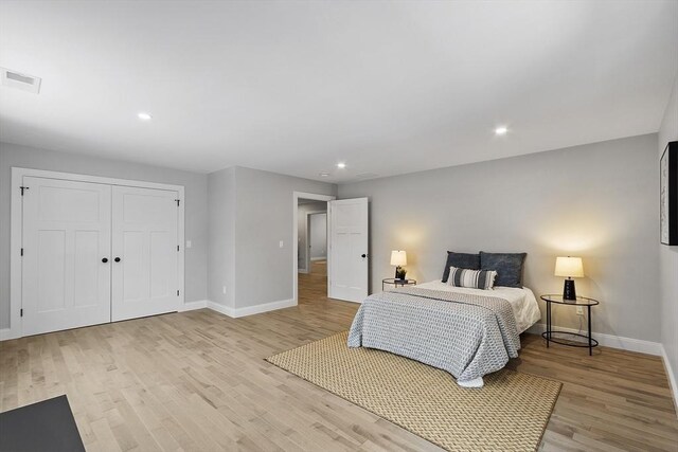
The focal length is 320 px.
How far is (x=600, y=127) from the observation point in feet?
10.6

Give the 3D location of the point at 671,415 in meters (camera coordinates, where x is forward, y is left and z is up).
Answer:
(2.23, -2.35, -1.34)

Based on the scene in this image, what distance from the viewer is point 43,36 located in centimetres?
175

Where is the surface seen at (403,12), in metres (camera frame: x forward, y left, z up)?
(1.56, -0.32, 1.06)

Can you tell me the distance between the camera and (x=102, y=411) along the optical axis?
2303 mm

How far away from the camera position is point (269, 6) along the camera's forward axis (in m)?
1.53

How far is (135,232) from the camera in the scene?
477 centimetres

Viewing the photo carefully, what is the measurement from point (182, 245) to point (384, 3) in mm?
4866

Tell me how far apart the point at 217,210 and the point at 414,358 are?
3.86m

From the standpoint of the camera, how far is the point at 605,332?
144 inches

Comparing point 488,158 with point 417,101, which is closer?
point 417,101

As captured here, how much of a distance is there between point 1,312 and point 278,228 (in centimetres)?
357

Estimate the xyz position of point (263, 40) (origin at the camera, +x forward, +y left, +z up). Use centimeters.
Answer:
(180, 43, 105)

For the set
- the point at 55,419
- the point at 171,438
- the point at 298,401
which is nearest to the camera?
the point at 55,419

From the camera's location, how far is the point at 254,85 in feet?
7.60

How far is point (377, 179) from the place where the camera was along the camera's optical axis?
5.94 meters

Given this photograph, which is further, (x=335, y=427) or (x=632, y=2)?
(x=335, y=427)

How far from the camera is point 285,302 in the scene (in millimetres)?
5566

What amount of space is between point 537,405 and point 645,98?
2.58 m

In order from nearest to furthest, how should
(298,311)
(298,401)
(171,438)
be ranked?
(171,438)
(298,401)
(298,311)

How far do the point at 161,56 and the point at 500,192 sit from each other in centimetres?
428

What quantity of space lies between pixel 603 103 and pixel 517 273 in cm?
220

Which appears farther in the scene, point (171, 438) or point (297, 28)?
point (171, 438)
